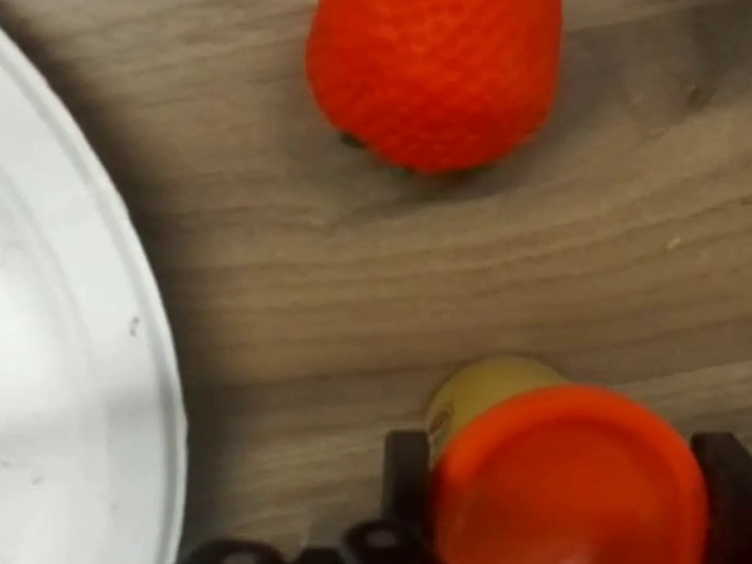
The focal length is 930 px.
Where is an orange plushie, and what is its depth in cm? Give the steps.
Pixel: (440, 42)
Endpoints: (307, 39), (560, 39)
Size in the image = 560 − 307 = 253 px
Actual size ≈ 4.3 cm
Distance = focal length × actual size / size in the image = 930 × 4.3 / 253 = 15.8 cm
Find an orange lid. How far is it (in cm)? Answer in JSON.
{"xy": [579, 534], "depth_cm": 15.6}
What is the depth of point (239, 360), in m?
0.203
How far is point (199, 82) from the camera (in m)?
0.187
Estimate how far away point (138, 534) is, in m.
0.189
